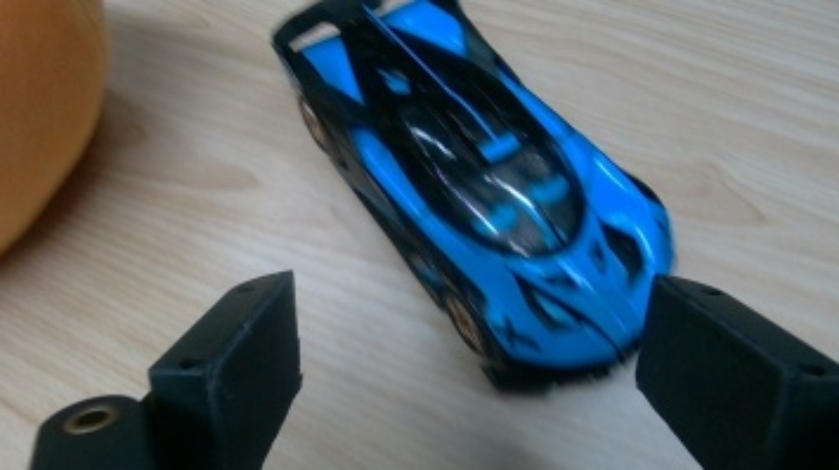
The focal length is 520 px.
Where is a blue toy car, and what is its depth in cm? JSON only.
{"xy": [485, 187], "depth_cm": 14.6}
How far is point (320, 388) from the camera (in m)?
0.146
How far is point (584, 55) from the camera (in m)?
0.211
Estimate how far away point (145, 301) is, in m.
0.159
